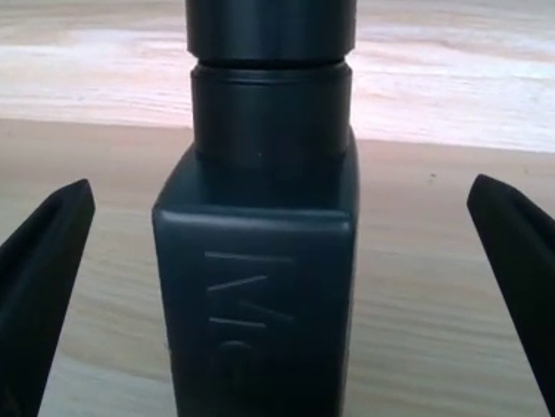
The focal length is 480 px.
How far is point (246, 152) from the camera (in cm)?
8.8
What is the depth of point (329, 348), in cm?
8.2
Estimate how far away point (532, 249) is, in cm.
9.5
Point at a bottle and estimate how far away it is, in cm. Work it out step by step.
Location: (259, 302)
Opposite edges: (153, 208), (358, 208)
Span in pixels = 358 − 153 = 205 px
Actual span ≈ 3.2 cm
Depth = focal length × actual span / span in pixels = 480 × 3.2 / 205 = 7.5 cm
